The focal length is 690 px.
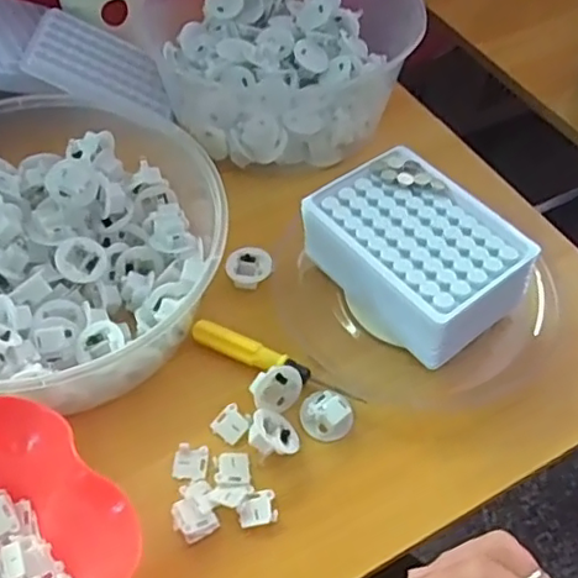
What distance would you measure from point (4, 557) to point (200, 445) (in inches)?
4.73

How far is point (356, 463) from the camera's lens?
1.341 feet

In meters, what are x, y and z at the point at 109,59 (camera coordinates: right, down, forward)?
(-0.156, -0.199, 0.596)

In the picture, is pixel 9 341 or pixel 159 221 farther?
pixel 159 221

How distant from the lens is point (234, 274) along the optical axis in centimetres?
48.6

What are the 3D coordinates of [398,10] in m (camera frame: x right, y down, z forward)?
(0.090, -0.229, 0.563)

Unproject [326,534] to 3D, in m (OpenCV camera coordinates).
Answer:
(0.021, 0.137, 0.387)

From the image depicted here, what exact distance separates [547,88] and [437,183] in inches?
22.41

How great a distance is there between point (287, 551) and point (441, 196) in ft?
0.81

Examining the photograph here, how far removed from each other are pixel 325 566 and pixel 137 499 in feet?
0.36

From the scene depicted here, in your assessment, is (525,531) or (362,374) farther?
(525,531)

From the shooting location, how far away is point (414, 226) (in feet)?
1.49

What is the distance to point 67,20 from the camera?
596mm

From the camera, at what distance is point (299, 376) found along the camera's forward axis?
0.43 metres

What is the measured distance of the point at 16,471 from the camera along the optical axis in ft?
1.22

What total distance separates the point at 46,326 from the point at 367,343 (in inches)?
8.09

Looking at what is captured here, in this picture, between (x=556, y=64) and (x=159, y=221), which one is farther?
(x=556, y=64)

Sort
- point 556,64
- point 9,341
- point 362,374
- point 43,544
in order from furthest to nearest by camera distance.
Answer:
point 556,64 → point 362,374 → point 9,341 → point 43,544

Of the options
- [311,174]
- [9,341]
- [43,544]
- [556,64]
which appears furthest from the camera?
[556,64]

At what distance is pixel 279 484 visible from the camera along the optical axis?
402 mm

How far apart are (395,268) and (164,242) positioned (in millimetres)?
159

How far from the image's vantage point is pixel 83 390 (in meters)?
0.41

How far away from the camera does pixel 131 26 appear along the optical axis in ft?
2.02
